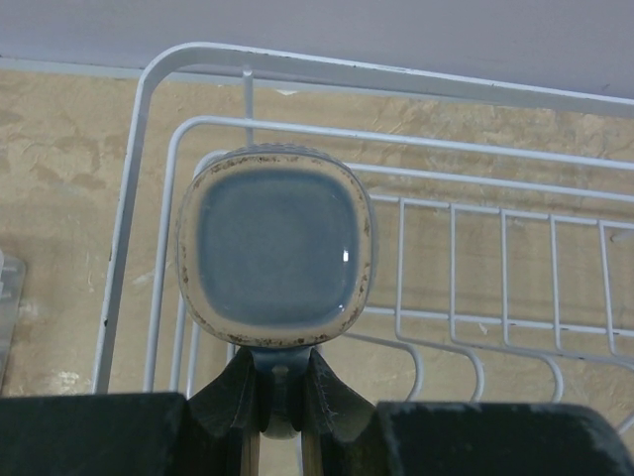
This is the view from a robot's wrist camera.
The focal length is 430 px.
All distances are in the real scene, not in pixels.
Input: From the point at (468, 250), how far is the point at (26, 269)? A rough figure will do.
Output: Roughly 0.25 meters
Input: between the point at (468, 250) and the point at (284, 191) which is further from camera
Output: The point at (468, 250)
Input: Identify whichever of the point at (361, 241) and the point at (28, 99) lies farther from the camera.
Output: The point at (28, 99)
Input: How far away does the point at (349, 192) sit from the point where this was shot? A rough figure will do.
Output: Roughly 0.09 meters
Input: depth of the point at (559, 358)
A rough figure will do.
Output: Roughly 0.26 meters
